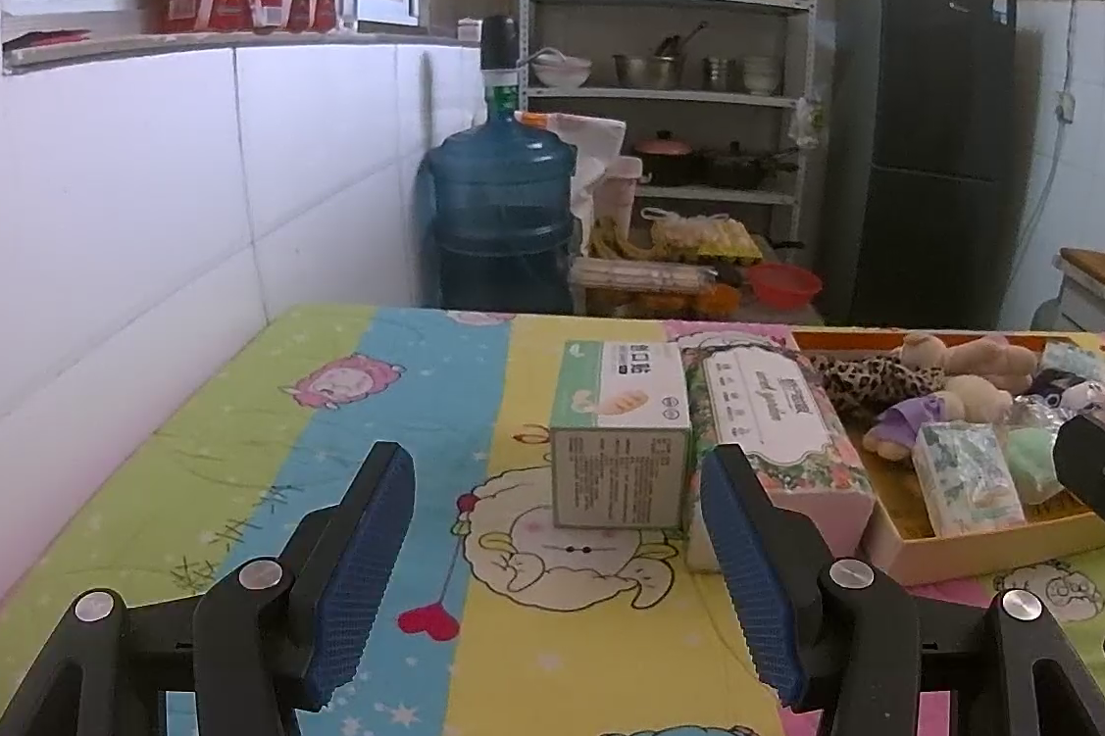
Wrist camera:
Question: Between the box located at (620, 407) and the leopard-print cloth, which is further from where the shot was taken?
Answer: the leopard-print cloth

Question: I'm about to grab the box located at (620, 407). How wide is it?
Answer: approx. 63 mm

